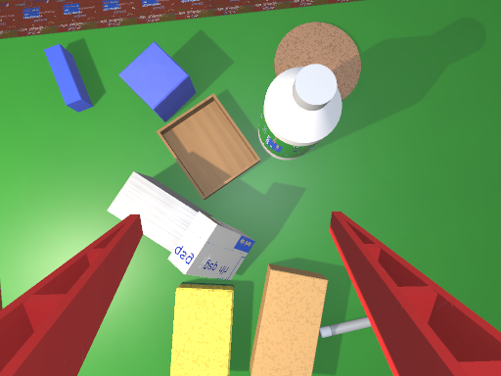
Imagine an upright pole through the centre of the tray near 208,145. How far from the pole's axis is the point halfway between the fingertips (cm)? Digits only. 8.1
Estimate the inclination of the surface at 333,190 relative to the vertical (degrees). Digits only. 90
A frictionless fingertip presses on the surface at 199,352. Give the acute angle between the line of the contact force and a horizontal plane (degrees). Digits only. 90
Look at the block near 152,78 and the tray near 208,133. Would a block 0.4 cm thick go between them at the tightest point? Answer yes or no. Yes.
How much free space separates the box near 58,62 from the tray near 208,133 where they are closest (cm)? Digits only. 8.4
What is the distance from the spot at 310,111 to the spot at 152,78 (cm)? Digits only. 16.8
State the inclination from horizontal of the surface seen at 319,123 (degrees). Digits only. 53
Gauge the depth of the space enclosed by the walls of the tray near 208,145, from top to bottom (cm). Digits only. 1.3
